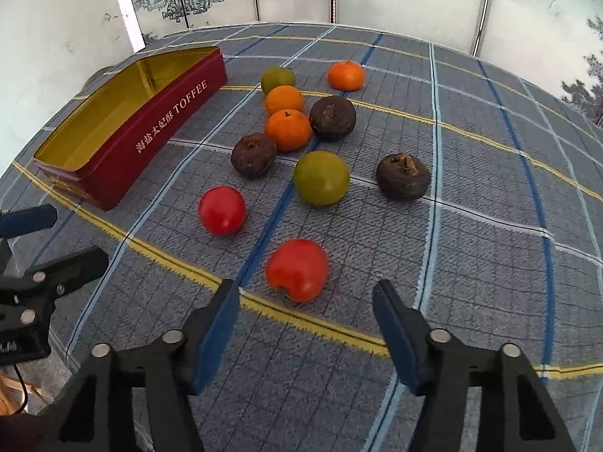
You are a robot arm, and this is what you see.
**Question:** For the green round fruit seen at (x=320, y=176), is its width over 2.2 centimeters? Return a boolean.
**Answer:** true

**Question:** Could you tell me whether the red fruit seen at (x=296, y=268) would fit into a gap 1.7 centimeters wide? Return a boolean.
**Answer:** false

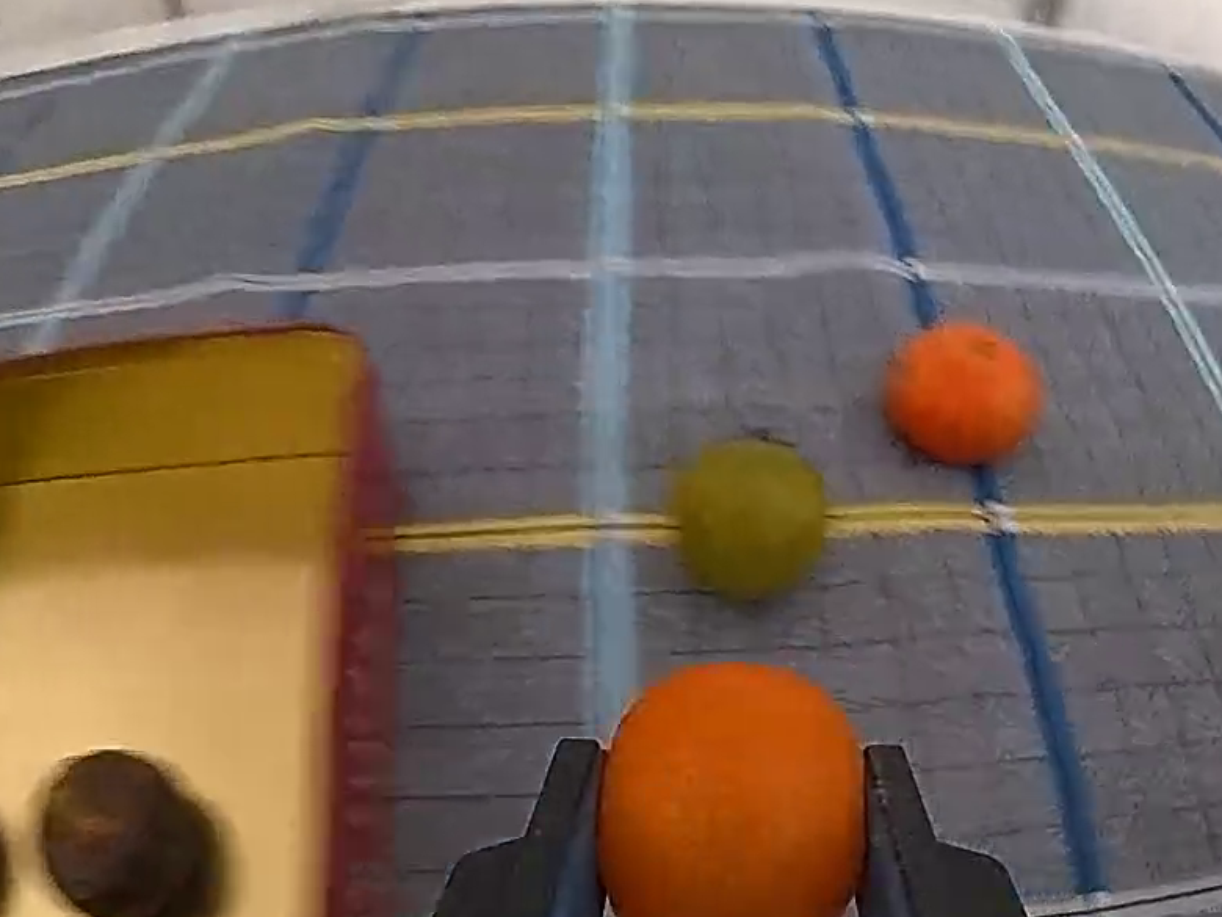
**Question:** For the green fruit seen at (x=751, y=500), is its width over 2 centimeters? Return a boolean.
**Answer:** true

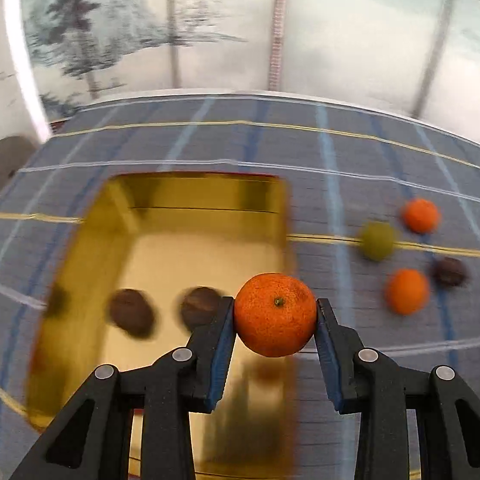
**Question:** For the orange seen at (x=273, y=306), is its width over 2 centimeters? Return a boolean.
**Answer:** true

